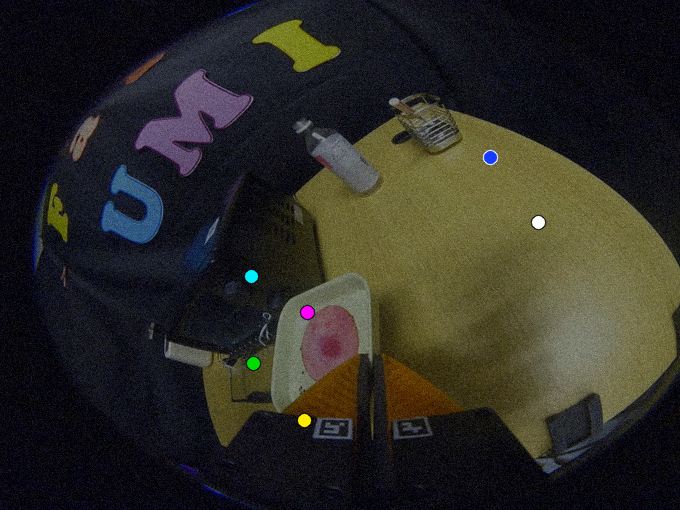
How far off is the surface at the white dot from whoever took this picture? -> Approx. 7 inches.
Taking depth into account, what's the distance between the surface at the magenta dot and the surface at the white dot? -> Approx. 11 inches.
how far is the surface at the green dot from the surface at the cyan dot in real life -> Approx. 12 inches.
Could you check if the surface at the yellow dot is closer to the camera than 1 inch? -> No.
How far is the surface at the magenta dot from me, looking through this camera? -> Approx. 9 inches.
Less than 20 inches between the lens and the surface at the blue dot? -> Yes.
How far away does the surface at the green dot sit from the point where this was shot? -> Approx. 16 inches.
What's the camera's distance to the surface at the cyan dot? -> Approx. 10 inches.
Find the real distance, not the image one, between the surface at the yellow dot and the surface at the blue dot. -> Approx. 15 inches.
